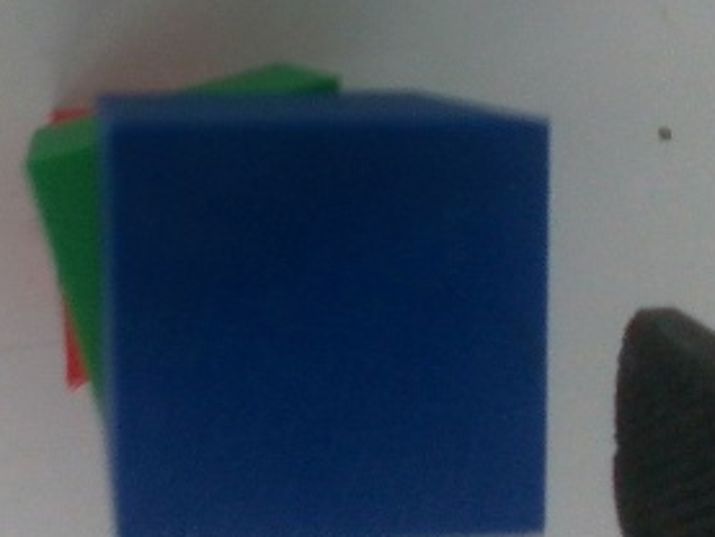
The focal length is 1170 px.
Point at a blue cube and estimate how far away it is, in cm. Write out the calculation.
Location: (323, 220)
Edges: (108, 326), (546, 319)
Span in the image = sqrt((546 - 108)^2 + (326 - 319)^2) = 438 px
Physical span: about 5.3 cm
Distance from the camera = focal length * physical span / span in the image = 1170 * 5.3 / 438 = 14.2 cm
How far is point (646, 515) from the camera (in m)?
0.112
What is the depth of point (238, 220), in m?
0.132
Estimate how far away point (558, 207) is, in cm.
29.0
